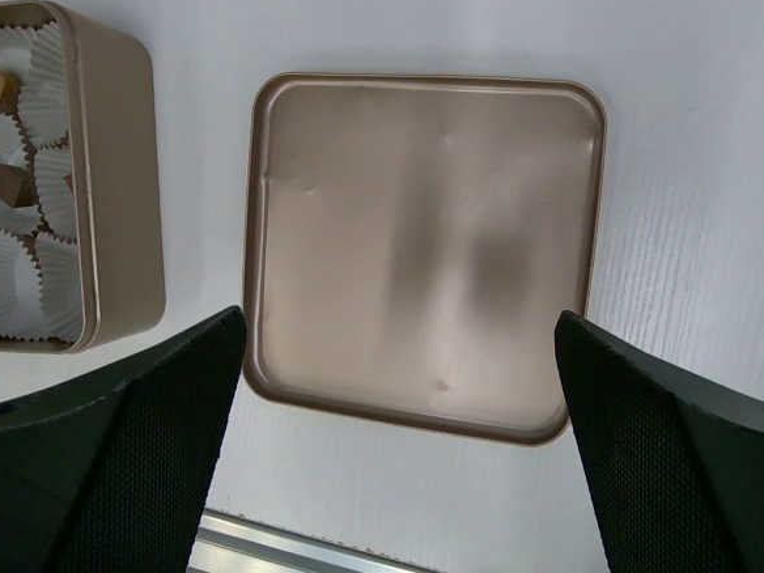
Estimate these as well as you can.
> Is the pixel column number of the white paper cup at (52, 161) lower than that of the image's centre column?
yes
> For someone looking through this camera's viewfinder, is the white paper cup on their right or left?
left
